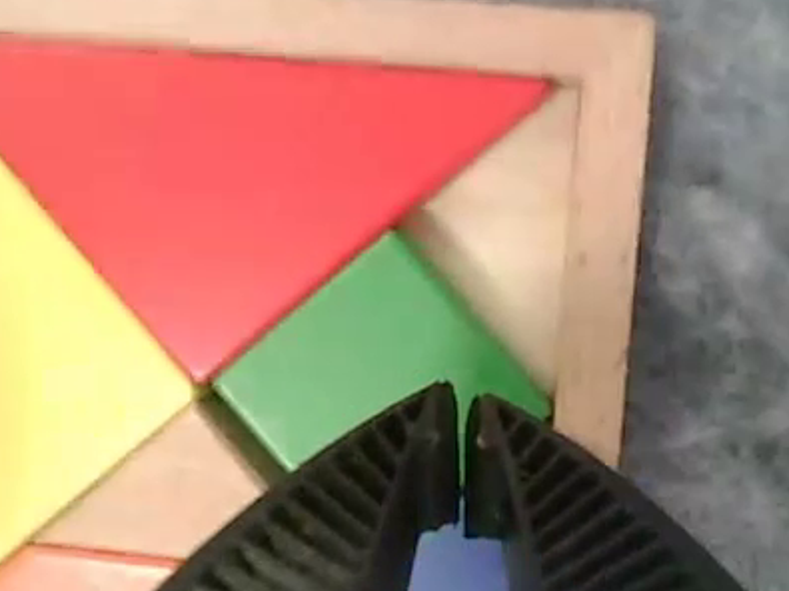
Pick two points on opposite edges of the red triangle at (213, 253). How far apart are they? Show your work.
Actual size: about 4.9 cm
Endpoints: (204, 379), (228, 56)
Size in pixels = sqrt((228 - 204)^2 + (379 - 56)^2) = 324 px
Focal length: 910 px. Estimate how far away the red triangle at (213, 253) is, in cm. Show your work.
Depth = focal length * actual size / size in pixels = 910 * 4.9 / 324 = 13.8 cm
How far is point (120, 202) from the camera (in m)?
0.14
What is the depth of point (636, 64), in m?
0.13
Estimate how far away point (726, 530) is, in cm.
14.0
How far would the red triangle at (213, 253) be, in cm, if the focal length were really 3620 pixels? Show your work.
Depth = focal length * actual size / size in pixels = 3620 * 4.9 / 324 = 54.7 cm
